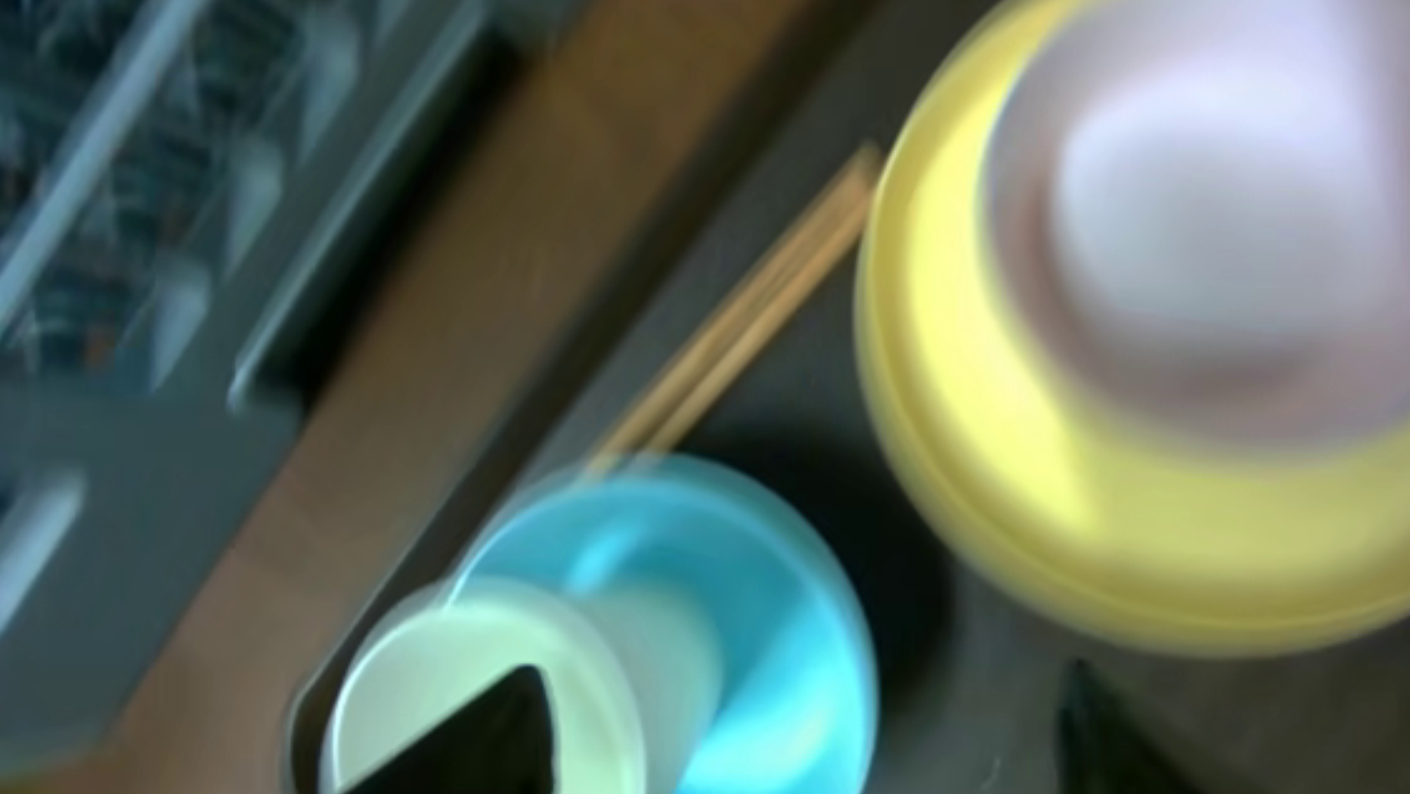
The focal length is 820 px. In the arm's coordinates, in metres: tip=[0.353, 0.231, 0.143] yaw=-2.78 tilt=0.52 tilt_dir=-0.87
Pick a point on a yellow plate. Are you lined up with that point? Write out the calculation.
Yellow plate: pixel (1188, 549)
Going straight down, the gripper lands at: (886, 580)
Gap right in the image: about 0.084 m
Gap up in the image: about 0.011 m
Image right, in the arm's axes = (cos(yaw), sin(yaw)) = (cos(-2.78), sin(-2.78)) = (-0.935, -0.354)
Image up, in the arm's axes = (-sin(yaw), cos(yaw)) = (0.354, -0.935)
Move = gap right * image right + gap up * image up = 0.084 * (-0.935, -0.354) + 0.011 * (0.354, -0.935) = (-0.075, -0.040) m
Target = tip + move = (0.353, 0.231) + (-0.075, -0.040) = (0.278, 0.191) m
Length of the move = sqrt((-0.075)^2 + (-0.040)^2) = 0.085 m
Lined up (within 0.02 m)? 0.085 >= 0.02, so no
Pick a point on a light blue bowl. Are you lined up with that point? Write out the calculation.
Light blue bowl: pixel (677, 524)
Going straight down, the gripper lands at: (886, 580)
Gap right in the image: about -0.060 m
Gap up in the image: about 0.016 m
Image right, in the arm's axes = (cos(yaw), sin(yaw)) = (cos(-2.78), sin(-2.78)) = (-0.935, -0.354)
Image up, in the arm's axes = (-sin(yaw), cos(yaw)) = (0.354, -0.935)
Move = gap right * image right + gap up * image up = -0.060 * (-0.935, -0.354) + 0.016 * (0.354, -0.935) = (0.062, 0.006) m
Target = tip + move = (0.353, 0.231) + (0.062, 0.006) = (0.415, 0.237) m
Length of the move = sqrt(0.062^2 + 0.006^2) = 0.062 m
Lined up (within 0.02 m)? 0.062 >= 0.02, so no
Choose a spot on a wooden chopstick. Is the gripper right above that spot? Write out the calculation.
Wooden chopstick: pixel (800, 261)
Going straight down, the gripper lands at: (886, 580)
Gap right in the image: about -0.026 m
Gap up in the image: about 0.096 m
Image right, in the arm's axes = (cos(yaw), sin(yaw)) = (cos(-2.78), sin(-2.78)) = (-0.935, -0.354)
Image up, in the arm's axes = (-sin(yaw), cos(yaw)) = (0.354, -0.935)
Move = gap right * image right + gap up * image up = -0.026 * (-0.935, -0.354) + 0.096 * (0.354, -0.935) = (0.058, -0.081) m
Target = tip + move = (0.353, 0.231) + (0.058, -0.081) = (0.411, 0.150) m
Length of the move = sqrt(0.058^2 + (-0.081)^2) = 0.100 m
Lined up (within 0.02 m)? 0.100 >= 0.02, so no
